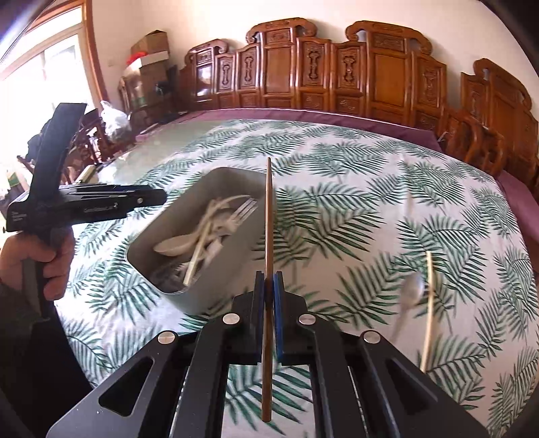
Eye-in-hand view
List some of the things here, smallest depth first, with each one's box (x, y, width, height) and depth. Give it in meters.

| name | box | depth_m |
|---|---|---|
| light wooden chopstick | [420, 251, 15, 122] | 0.150 |
| metal spoon | [390, 272, 35, 73] | 0.188 |
| light wooden chopstick | [183, 220, 29, 66] | 0.213 |
| beige spoon | [154, 195, 95, 62] | 0.250 |
| metal fork | [228, 198, 29, 29] | 0.281 |
| cardboard box | [127, 167, 138, 147] | 0.294 |
| cardboard box | [123, 52, 45, 58] | 1.235 |
| clear plastic bag | [101, 101, 30, 42] | 1.329 |

